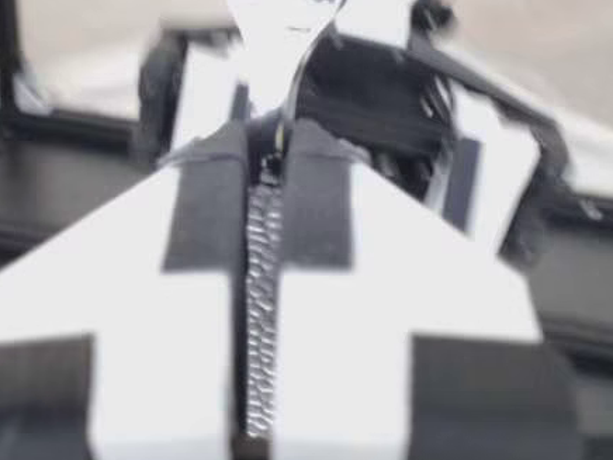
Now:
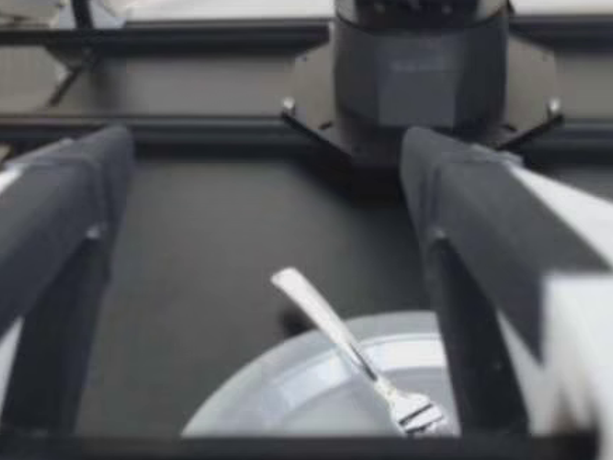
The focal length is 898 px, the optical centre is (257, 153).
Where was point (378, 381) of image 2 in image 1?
out of view
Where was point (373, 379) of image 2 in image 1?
out of view
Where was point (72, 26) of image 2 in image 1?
out of view
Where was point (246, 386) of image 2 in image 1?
out of view
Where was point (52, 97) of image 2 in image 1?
out of view
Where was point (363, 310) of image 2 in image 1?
out of view
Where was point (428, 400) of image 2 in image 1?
out of view
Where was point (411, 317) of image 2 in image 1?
out of view
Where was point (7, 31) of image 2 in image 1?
out of view
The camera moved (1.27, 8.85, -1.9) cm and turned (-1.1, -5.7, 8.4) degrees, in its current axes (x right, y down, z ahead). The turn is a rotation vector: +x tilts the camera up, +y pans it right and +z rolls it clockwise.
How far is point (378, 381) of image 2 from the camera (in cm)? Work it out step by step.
Same point in image 1: out of view, so can't triangulate
Estimated depth: about 46.3 cm
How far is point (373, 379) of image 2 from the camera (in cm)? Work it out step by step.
Same point in image 1: out of view, so can't triangulate
Estimated depth: about 46.7 cm
